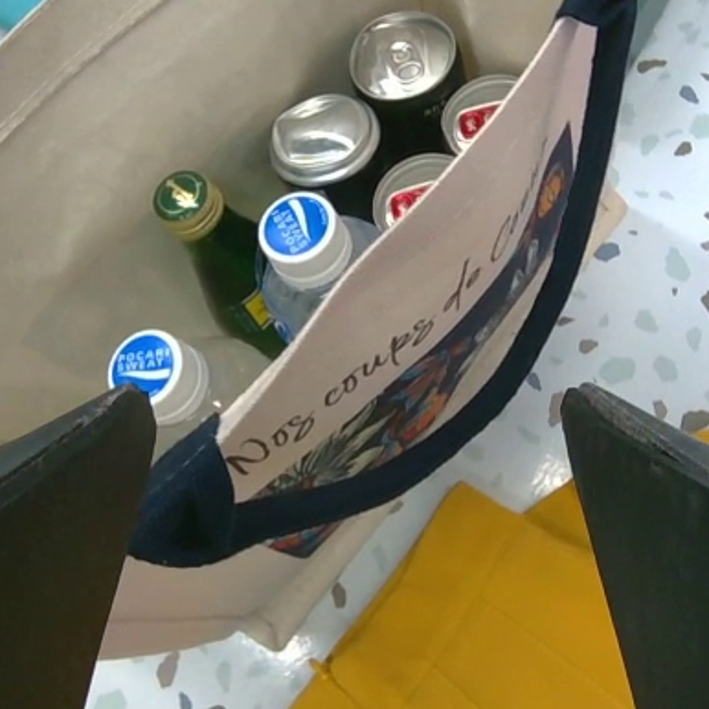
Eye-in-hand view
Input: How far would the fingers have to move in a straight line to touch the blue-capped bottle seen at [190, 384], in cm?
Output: Around 12.0 cm, I'd say.
